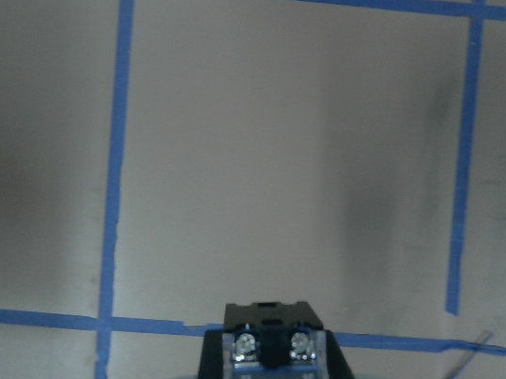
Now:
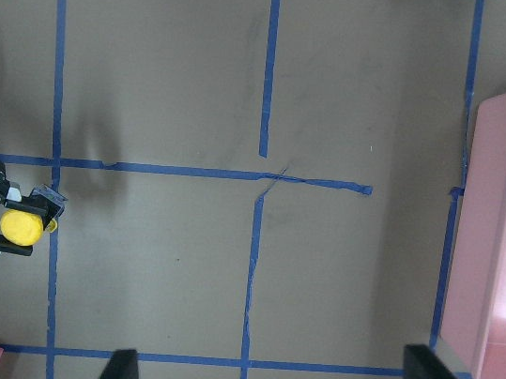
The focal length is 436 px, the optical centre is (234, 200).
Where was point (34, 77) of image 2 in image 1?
[75, 185]
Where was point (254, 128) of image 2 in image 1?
[440, 268]
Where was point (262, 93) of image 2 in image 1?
[453, 210]
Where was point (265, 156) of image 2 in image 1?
[455, 312]
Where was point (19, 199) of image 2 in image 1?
moved
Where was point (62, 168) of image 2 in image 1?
[117, 336]
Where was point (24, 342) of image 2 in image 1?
out of view
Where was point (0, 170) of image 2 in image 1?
moved
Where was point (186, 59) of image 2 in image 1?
[330, 156]
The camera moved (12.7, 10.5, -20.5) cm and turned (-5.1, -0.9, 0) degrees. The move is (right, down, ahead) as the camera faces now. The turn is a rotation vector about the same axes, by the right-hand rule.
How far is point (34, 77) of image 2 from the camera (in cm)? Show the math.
In image 1: (75, 185)
Lens distortion: small
Corrected for the turn = (75, 185) rotated by (5.1, 0.9, 0) degrees = (82, 146)
Disparity in y = 146 - 77 = 69 px
Pixels from centre = 146 - 200 = -54 px
Depth = (focal length · move down - pixels from centre · move ahead) / disparity = (436 · 10.5 - (-54) · (-20.5)) / 69 = (4578 - 1107) / 69 = 3471 / 69 = 50.3 cm
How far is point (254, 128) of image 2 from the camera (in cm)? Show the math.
In image 1: (440, 268)
Lens distortion: small
Corrected for the turn = (440, 268) rotated by (5.1, 0.9, 0) degrees = (446, 229)
Disparity in x = 446 - 254 = 192 px
Pixels from centre = 446 - 234 = 212 px
Depth = (focal length · move right - pixels from centre · move ahead) / disparity = (436 · 12.7 - 212 · (-20.5)) / 192 = (5537.2 - (-4346)) / 192 = 9883.2 / 192 = 51.5 cm
